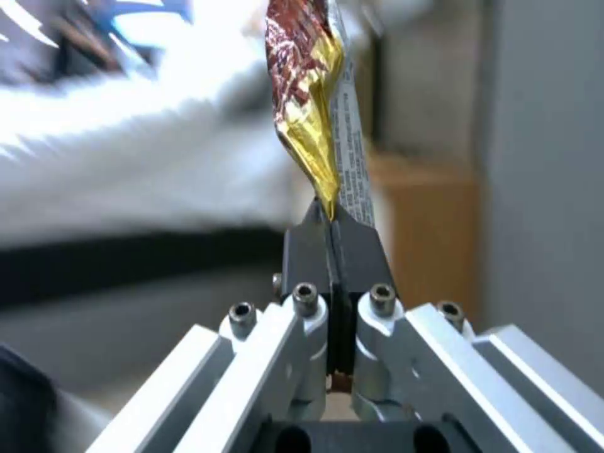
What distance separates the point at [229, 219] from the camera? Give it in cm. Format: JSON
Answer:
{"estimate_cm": 86.4}
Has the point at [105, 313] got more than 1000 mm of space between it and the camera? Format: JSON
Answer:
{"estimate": false}
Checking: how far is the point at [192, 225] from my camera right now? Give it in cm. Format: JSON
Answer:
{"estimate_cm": 82.2}
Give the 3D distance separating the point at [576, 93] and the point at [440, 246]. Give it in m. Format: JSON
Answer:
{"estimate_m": 0.325}
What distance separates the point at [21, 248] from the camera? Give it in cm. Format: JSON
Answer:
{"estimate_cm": 65.8}
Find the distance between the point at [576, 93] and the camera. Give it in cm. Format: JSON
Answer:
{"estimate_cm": 56.9}
